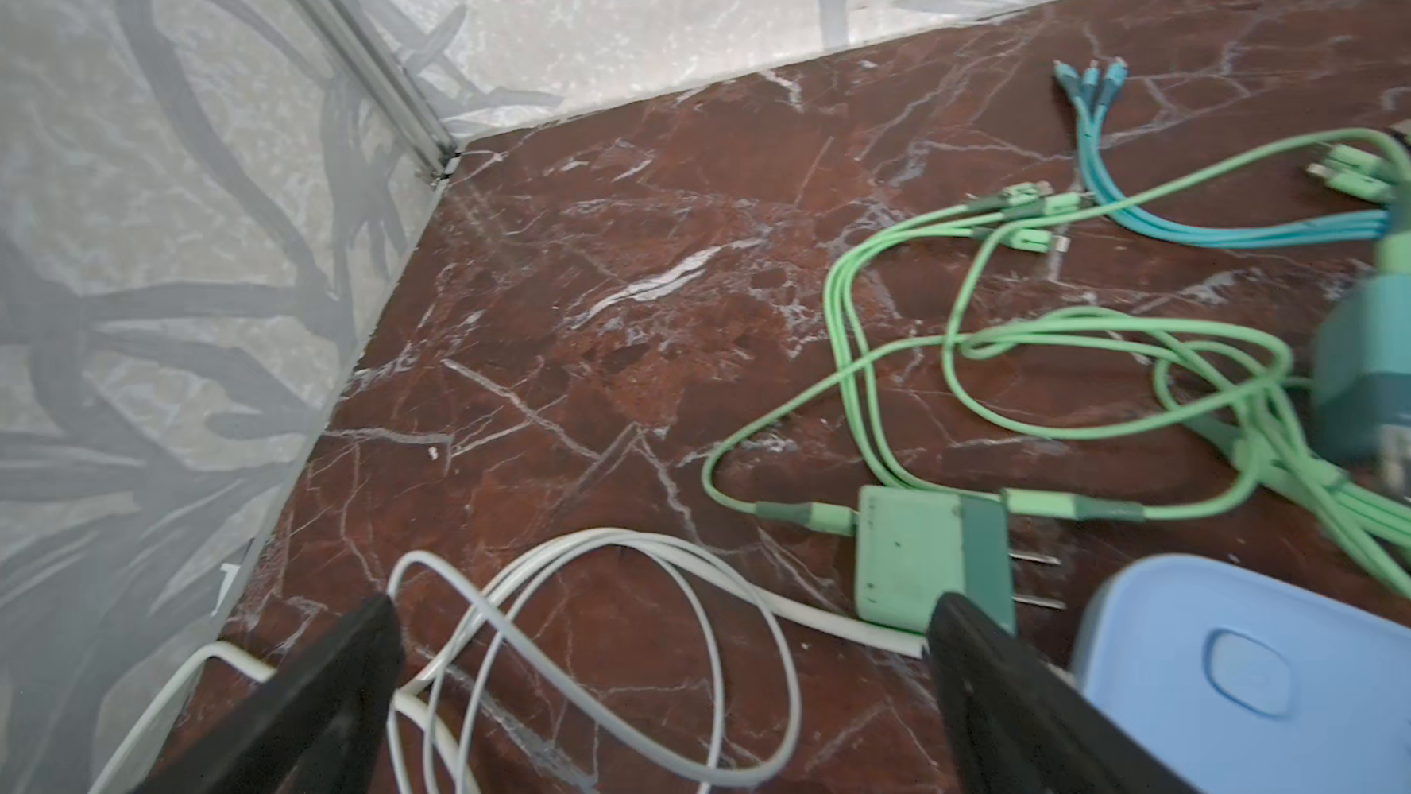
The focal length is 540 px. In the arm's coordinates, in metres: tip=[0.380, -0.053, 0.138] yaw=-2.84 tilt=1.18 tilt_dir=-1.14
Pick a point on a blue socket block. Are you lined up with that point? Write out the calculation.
Blue socket block: at (1265, 671)
Where the gripper would land, going straight down: (771, 714)
Offset right in the picture ≈ 0.131 m
Offset up in the picture ≈ 0.000 m
Picture right, in the arm's axes = (cos(yaw), sin(yaw)) = (cos(-2.84), sin(-2.84)) = (-0.955, -0.297)
Picture up, in the arm's axes = (-sin(yaw), cos(yaw)) = (0.297, -0.955)
Move = offset right * picture right + offset up * picture up = 0.131 * (-0.955, -0.297) + 0.000 * (0.297, -0.955) = (-0.125, -0.039) m
Target = tip + move = (0.380, -0.053) + (-0.125, -0.039) = (0.255, -0.092) m
Length of the move = sqrt((-0.125)^2 + (-0.039)^2) = 0.131 m
Lined up (within 0.02 m)? 0.131 >= 0.02, so no
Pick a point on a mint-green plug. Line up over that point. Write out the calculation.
Mint-green plug: at (911, 564)
Where the gripper would land, going straight down: (771, 714)
Offset right in the picture ≈ 0.055 m
Offset up in the picture ≈ 0.033 m
Picture right, in the arm's axes = (cos(yaw), sin(yaw)) = (cos(-2.84), sin(-2.84)) = (-0.955, -0.297)
Picture up, in the arm's axes = (-sin(yaw), cos(yaw)) = (0.297, -0.955)
Move = offset right * picture right + offset up * picture up = 0.055 * (-0.955, -0.297) + 0.033 * (0.297, -0.955) = (-0.043, -0.048) m
Target = tip + move = (0.380, -0.053) + (-0.043, -0.048) = (0.337, -0.101) m
Length of the move = sqrt((-0.043)^2 + (-0.048)^2) = 0.064 m
Lined up before moving (within 0.02 m)? 0.064 >= 0.02, so no
